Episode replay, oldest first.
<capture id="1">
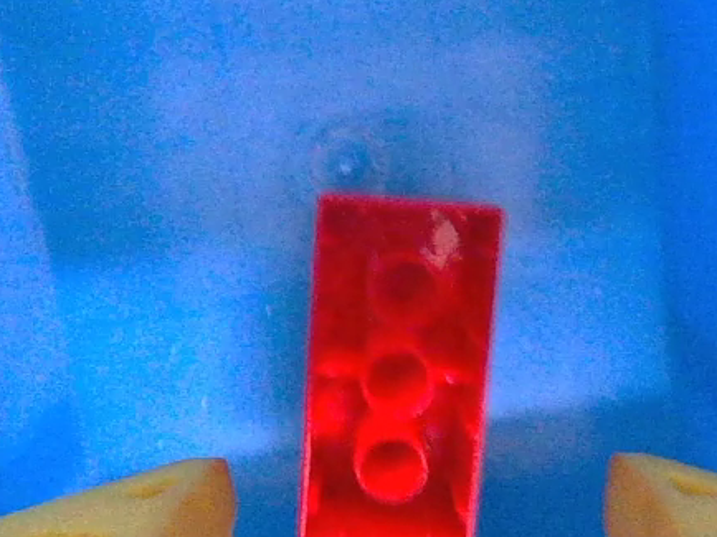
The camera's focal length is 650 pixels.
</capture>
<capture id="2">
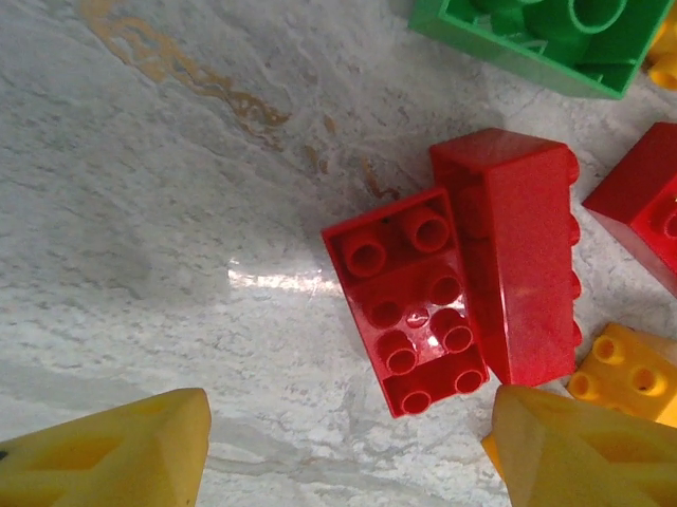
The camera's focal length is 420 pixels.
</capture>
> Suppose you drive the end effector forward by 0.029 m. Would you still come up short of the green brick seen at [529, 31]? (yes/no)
yes
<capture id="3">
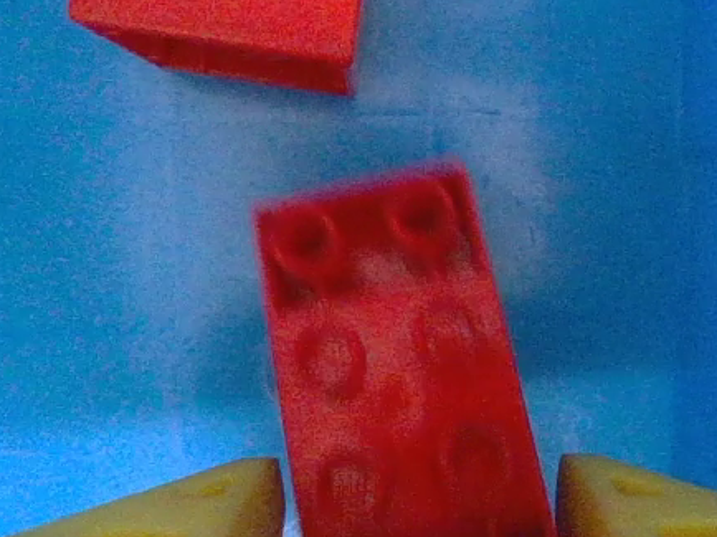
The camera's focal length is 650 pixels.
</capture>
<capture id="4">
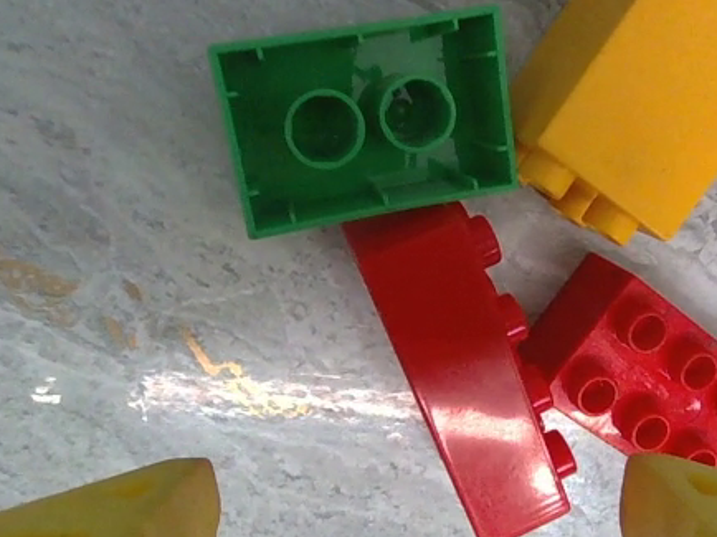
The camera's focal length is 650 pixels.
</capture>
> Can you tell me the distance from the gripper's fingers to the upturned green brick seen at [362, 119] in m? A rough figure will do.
0.06
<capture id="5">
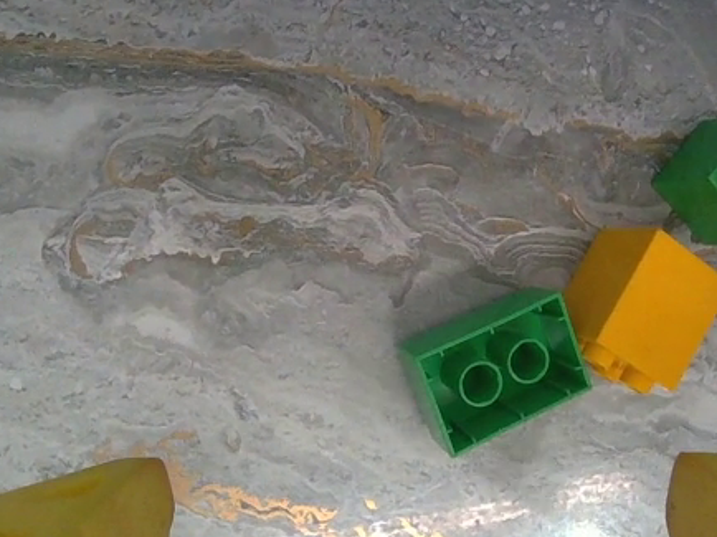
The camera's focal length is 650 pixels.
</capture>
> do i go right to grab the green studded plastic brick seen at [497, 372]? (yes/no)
yes
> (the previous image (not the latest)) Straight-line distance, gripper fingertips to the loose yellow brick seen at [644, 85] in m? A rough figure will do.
0.07
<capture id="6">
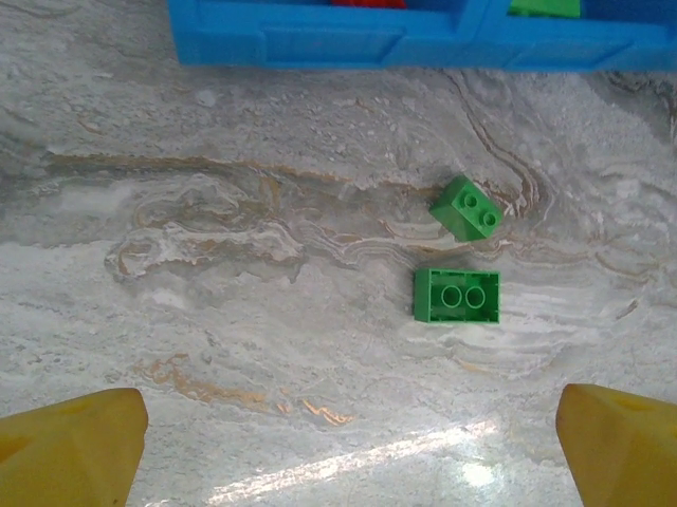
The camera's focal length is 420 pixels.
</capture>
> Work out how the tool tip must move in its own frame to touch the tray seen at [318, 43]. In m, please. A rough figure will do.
0.02 to the left; 0.08 up; 0.17 forward
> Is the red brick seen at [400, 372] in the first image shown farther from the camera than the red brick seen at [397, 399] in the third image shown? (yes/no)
yes
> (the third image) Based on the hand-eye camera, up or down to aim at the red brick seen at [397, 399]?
up
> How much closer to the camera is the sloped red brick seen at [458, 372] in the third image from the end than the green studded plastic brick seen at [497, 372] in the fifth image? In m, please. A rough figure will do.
0.07
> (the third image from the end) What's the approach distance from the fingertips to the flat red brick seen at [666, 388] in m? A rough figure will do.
0.04
